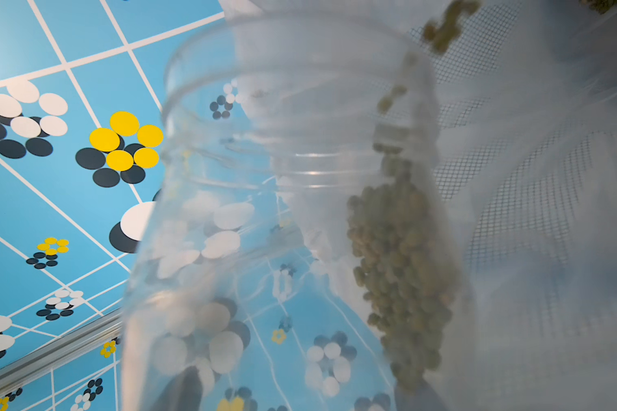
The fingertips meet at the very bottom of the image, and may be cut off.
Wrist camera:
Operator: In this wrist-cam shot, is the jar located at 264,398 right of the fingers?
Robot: No
